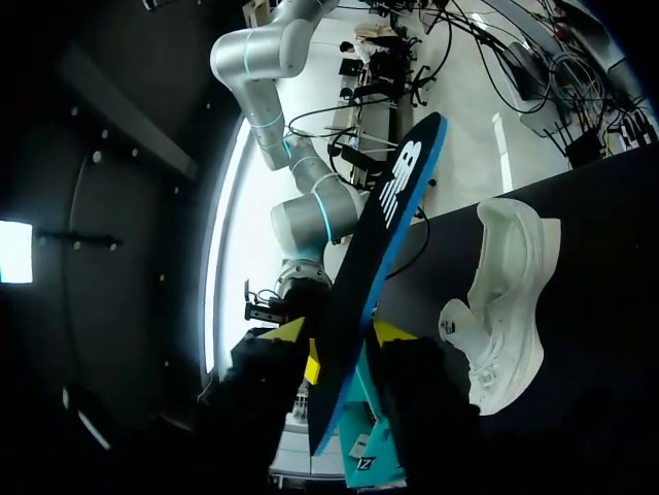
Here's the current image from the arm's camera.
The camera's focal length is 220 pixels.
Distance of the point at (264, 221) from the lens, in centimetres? 318.3 centimetres.
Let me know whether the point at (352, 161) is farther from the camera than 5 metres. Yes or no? No.
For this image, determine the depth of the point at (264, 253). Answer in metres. 3.167 metres.
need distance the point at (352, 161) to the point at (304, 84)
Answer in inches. 96.7 inches.
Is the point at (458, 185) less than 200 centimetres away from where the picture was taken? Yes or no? Yes.
